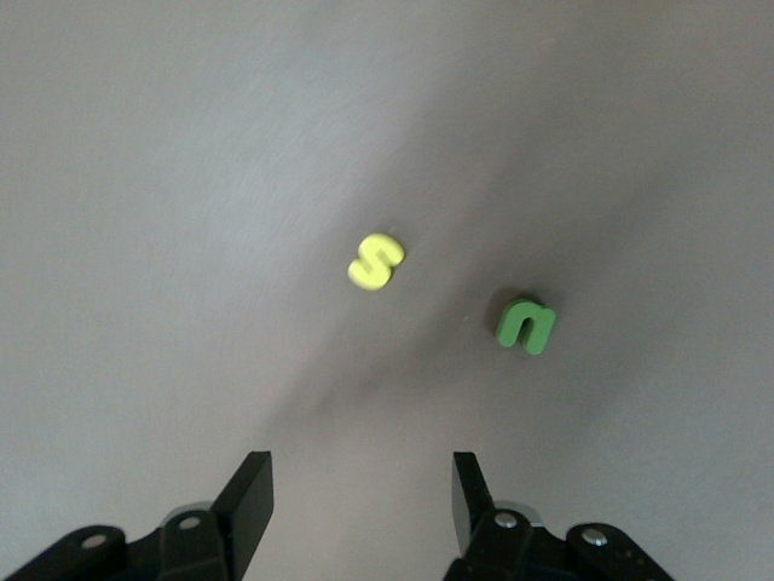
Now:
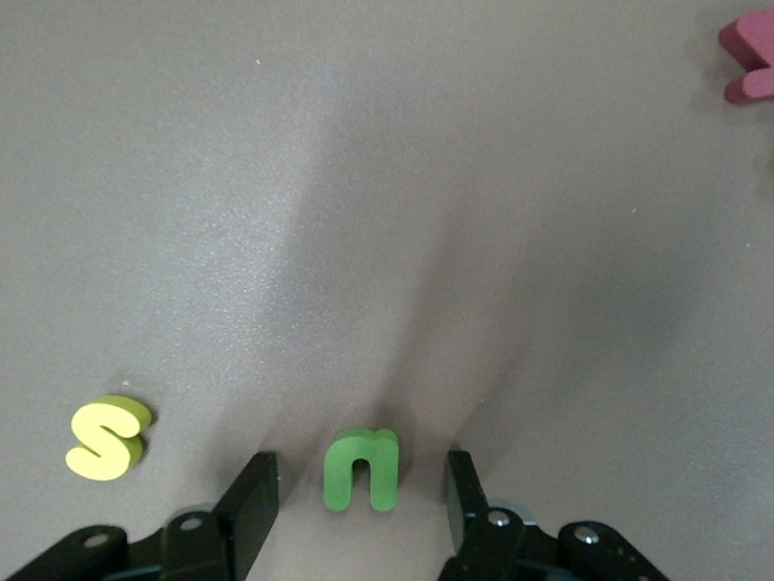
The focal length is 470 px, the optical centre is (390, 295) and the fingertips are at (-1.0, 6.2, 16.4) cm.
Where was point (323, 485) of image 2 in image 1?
[501, 329]
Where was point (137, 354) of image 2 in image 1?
[403, 209]
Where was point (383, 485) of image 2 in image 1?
[538, 339]
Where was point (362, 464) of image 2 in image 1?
[530, 321]
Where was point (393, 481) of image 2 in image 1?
[545, 337]
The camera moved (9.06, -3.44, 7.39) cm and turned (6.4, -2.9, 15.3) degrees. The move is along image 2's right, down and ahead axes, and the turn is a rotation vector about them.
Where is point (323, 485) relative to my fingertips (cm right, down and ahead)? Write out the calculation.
Match in image 1: (501, 329)
Lens distortion: small
With the camera's turn undone = (501, 329) rotated by (-6.4, 2.9, -15.3) degrees = (540, 348)
Disparity in x = 540 − 323 = 217 px
Pixels from centre = 540 − 390 = 150 px
Depth = (focal length × move right − pixels from centre × move ahead) / disparity = (470 × 9.06 − 150 × 7.39) / 217 = (4258.2 − 1108.5) / 217 = 3149.7 / 217 = 14.5 cm
Right of the camera = (x − centre x) × depth / focal length = (323 − 390) × 14.5 / 470 = -2.1 cm
Down from the camera = (y − centre y) × depth / focal length = (485 − 295) × 14.5 / 470 = 5.9 cm
Offset = (right, down, depth) − fingertips = (-2.1, 5.9, 14.5) − (-1.0, 6.2, 16.4) = (-1.1, -0.3, -1.9) cm
Is that point where the fingertips would close? yes
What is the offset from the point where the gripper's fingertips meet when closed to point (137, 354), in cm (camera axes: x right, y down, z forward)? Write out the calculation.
Match in image 1: (403, 209)
Lens distortion: small
With the camera's turn undone = (403, 209) rotated by (-6.4, 2.9, -15.3) degrees = (410, 258)
Disparity in x = 410 − 137 = 273 px
Pixels from centre = 410 − 390 = 20 px
Depth = (focal length × move right − pixels from centre × move ahead) / disparity = (470 × 9.06 − 20 × 7.39) / 273 = (4258.2 − 147.8) / 273 = 4110.4 / 273 = 15.1 cm
Right of the camera = (x − centre x) × depth / focal length = (137 − 390) × 15.1 / 470 = -8.1 cm
Down from the camera = (y − centre y) × depth / focal length = (354 − 295) × 15.1 / 470 = 1.9 cm
Offset = (right, down, depth) − fingertips = (-8.1, 1.9, 15.1) − (-1.0, 6.2, 16.4) = (-7.1, -4.3, -1.3) cm
Is that point where the fingertips would close? no
